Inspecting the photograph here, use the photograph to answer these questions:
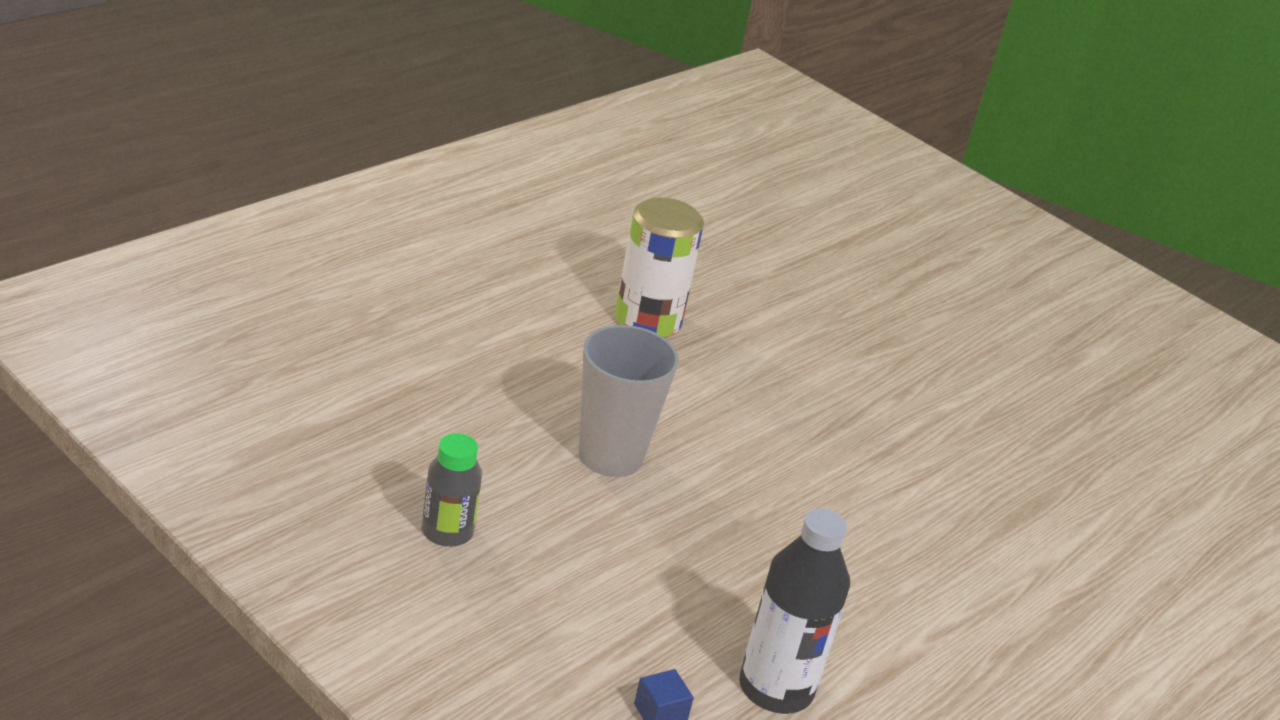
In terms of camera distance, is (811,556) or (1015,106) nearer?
(811,556)

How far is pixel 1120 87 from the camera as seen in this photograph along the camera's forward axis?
3689 mm

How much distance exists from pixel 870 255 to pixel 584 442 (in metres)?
0.507

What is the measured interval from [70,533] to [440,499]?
1.412m

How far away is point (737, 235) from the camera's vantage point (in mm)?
1792

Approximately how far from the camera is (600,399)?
1386mm

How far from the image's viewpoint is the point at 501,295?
5.346ft

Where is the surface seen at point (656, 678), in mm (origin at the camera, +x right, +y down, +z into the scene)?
(12, 229, 1217)

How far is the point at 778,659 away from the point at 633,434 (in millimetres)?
263

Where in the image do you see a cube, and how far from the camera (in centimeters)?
[663,697], 120.3 centimeters

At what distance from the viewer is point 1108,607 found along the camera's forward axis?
4.609ft

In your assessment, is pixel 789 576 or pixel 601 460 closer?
pixel 789 576

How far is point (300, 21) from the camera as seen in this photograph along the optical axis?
13.151ft

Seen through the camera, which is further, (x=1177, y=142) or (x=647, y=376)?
(x=1177, y=142)

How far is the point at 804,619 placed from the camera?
119.2cm

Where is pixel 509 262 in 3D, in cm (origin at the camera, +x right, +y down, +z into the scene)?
(-12.9, -9.7, 167.8)

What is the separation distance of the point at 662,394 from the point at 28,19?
2.889 meters

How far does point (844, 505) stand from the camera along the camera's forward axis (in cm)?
145.7
